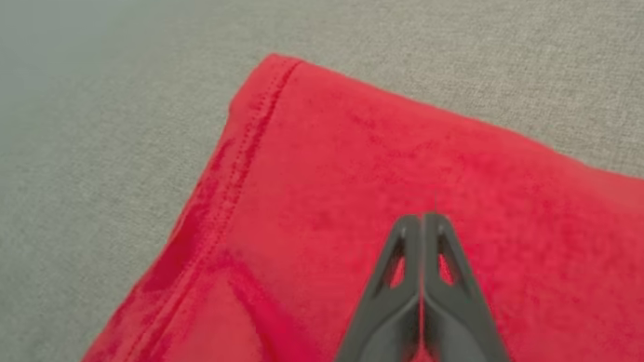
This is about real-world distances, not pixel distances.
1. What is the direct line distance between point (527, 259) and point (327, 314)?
approximately 6.0cm
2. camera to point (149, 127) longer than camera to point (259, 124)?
yes
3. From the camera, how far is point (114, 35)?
approximately 47.0cm
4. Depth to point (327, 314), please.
approximately 13.6cm
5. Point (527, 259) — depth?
approximately 11.5cm
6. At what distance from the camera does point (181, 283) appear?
approximately 17.6cm
